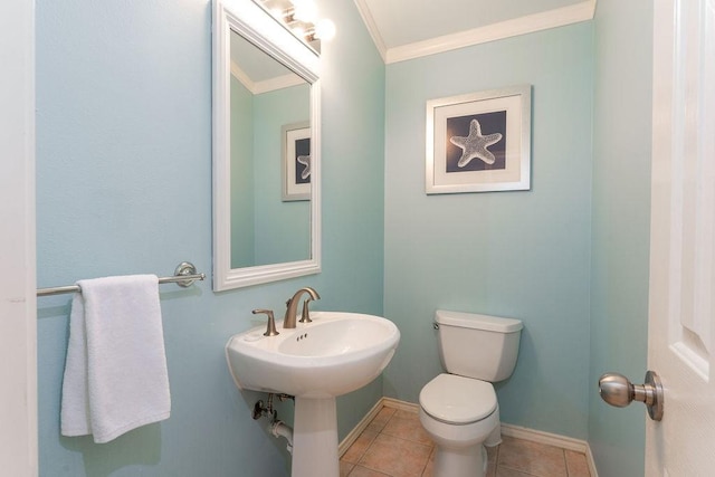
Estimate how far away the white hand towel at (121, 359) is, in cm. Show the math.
Endpoints: (107, 276), (107, 443)
Real span ≈ 38.1 cm
Span in the image = 443 − 276 = 167 px
Focal length ≈ 310 px
Distance = focal length × real span / span in the image = 310 × 38.1 / 167 = 70.7 cm
